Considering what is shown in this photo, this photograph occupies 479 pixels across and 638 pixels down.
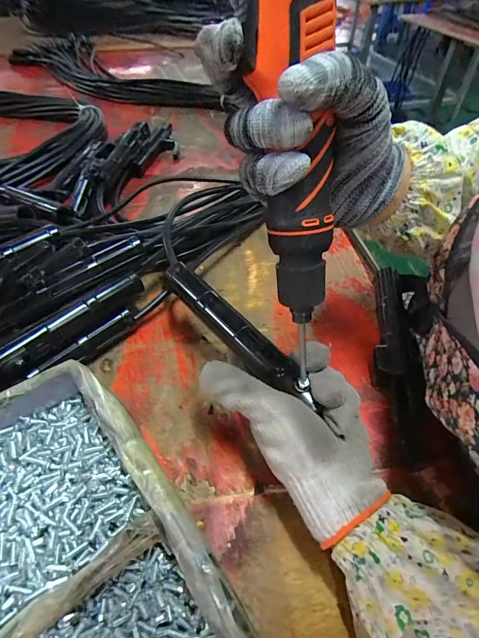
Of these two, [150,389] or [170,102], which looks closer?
[150,389]

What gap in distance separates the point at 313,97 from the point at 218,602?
25.8cm

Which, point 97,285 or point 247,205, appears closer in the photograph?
point 97,285

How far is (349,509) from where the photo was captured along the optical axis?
223mm

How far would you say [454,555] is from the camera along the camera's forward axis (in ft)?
0.654

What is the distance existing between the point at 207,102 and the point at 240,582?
936mm

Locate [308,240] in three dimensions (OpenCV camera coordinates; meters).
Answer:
(0.040, -0.046, 0.212)

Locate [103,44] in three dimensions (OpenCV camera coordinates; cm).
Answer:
(-48.2, -97.1, 128.6)

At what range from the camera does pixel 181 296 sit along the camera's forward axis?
1.130 ft

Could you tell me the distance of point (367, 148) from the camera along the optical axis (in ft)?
0.656

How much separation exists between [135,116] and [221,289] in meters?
0.648

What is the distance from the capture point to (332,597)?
0.766 feet

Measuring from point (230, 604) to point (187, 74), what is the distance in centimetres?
123.8

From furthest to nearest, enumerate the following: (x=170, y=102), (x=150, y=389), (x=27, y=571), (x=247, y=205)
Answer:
1. (x=170, y=102)
2. (x=247, y=205)
3. (x=150, y=389)
4. (x=27, y=571)

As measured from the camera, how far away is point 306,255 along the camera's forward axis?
218 mm

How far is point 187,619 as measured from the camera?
0.207m

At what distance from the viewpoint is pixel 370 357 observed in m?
0.367

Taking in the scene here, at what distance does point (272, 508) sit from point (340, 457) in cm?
7.5

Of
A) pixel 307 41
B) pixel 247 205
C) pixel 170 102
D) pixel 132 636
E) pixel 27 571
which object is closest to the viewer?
pixel 307 41

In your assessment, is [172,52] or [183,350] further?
[172,52]

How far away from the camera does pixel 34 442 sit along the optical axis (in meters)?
0.272

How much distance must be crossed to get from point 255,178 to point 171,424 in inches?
8.77

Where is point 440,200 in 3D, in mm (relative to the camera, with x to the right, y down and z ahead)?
(141, -82, 255)
